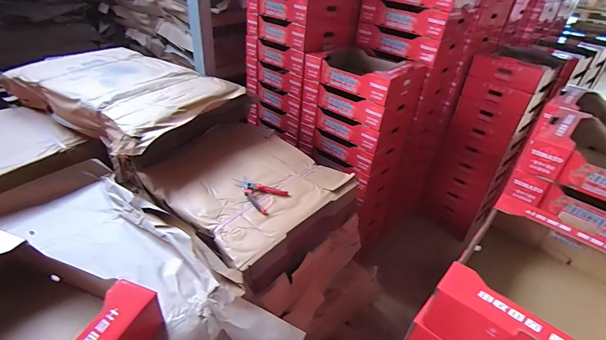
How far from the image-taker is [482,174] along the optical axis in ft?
5.544

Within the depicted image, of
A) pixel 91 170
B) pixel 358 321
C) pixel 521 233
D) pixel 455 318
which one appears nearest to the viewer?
pixel 455 318

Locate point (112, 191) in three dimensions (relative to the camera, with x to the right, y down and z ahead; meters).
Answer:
(-0.563, 0.063, 0.947)

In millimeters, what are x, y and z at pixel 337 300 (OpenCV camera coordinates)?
(135, 511, 1263)

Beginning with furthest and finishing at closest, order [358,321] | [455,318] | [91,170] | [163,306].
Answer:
[358,321], [91,170], [163,306], [455,318]

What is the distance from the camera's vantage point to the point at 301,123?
4.899 feet

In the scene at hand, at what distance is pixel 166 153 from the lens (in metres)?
1.116

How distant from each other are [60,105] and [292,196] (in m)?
0.840

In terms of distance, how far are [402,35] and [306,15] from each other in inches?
16.57

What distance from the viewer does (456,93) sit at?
5.316ft

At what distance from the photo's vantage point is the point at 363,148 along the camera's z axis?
4.330 feet

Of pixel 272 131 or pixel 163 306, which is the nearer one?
pixel 163 306

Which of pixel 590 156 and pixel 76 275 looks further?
pixel 590 156

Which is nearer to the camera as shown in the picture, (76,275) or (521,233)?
(76,275)

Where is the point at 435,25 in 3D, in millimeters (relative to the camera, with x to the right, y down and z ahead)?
(514, -561, 1250)

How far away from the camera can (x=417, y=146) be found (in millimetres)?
1685

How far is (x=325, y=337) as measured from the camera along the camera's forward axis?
126.1 centimetres

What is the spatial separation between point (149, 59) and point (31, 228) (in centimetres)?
89.8

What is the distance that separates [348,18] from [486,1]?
58.6 centimetres

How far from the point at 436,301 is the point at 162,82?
119.7 cm

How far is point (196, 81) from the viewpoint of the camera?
1.287 metres

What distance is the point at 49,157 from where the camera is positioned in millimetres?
1051

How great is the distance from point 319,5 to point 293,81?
0.321 meters
